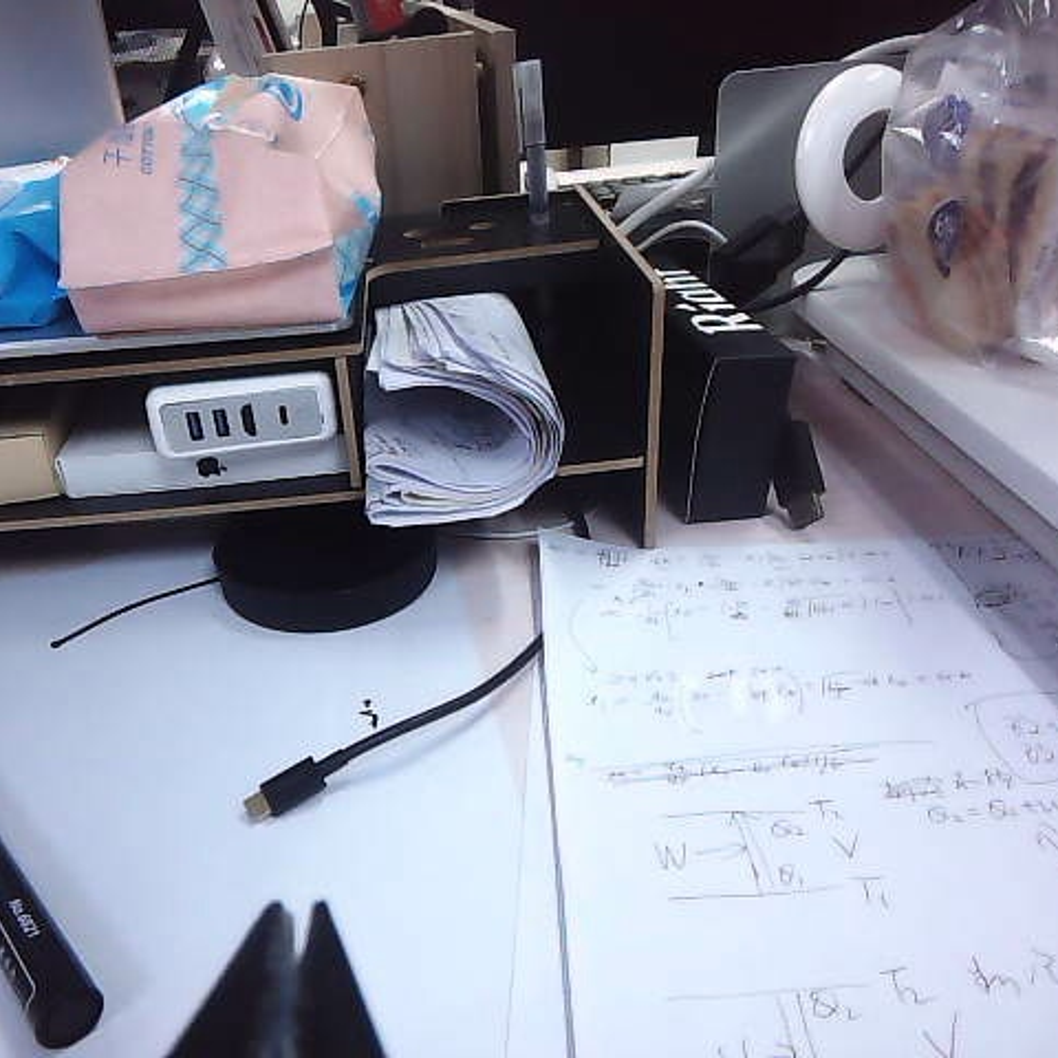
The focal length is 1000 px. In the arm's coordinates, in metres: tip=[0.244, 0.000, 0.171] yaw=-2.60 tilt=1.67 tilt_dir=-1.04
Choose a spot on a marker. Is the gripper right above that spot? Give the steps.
Marker: at (56, 990)
Going straight down, the gripper lands: below the image
Offset right in the image ~ -0.093 m
Offset up in the image ~ 0.107 m
Image right, in the arm's axes = (cos(yaw), sin(yaw)) = (cos(-2.60), sin(-2.60)) = (-0.857, -0.516)
Image up, in the arm's axes = (-sin(yaw), cos(yaw)) = (0.516, -0.857)
Move = offset right * image right + offset up * image up = -0.093 * (-0.857, -0.516) + 0.107 * (0.516, -0.857) = (0.135, -0.044) m
Goal = tip + move = (0.244, 0.000) + (0.135, -0.044) = (0.379, -0.044) m
Distance to move = sqrt(0.135**2 + (-0.044)**2) = 0.142 m
Lined up (within 0.02 m)? 0.142 >= 0.02, so no
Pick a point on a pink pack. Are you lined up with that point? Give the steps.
Pink pack: at (221, 210)
Going straight down, the gripper lands: below the image
Offset right in the image ~ -0.061 m
Offset up in the image ~ 0.324 m
Image right, in the arm's axes = (cos(yaw), sin(yaw)) = (cos(-2.60), sin(-2.60)) = (-0.857, -0.516)
Image up, in the arm's axes = (-sin(yaw), cos(yaw)) = (0.516, -0.857)
Move = offset right * image right + offset up * image up = -0.061 * (-0.857, -0.516) + 0.324 * (0.516, -0.857) = (0.219, -0.246) m
Goal = tip + move = (0.244, 0.000) + (0.219, -0.246) = (0.463, -0.246) m
Distance to move = sqrt(0.219**2 + (-0.246)**2) = 0.329 m
Lined up (within 0.02 m)? 0.329 >= 0.02, so no
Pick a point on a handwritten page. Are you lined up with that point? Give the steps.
Handwritten page: at (818, 750)
Going straight down, the gripper lands: below the image
Offset right in the image ~ 0.128 m
Offset up in the image ~ 0.195 m
Image right, in the arm's axes = (cos(yaw), sin(yaw)) = (cos(-2.60), sin(-2.60)) = (-0.857, -0.516)
Image up, in the arm's axes = (-sin(yaw), cos(yaw)) = (0.516, -0.857)
Move = offset right * image right + offset up * image up = 0.128 * (-0.857, -0.516) + 0.195 * (0.516, -0.857) = (-0.009, -0.233) m
Goal = tip + move = (0.244, 0.000) + (-0.009, -0.233) = (0.235, -0.233) m
Distance to move = sqrt((-0.009)**2 + (-0.233)**2) = 0.233 m
Lined up (within 0.02 m)? 0.233 >= 0.02, so no
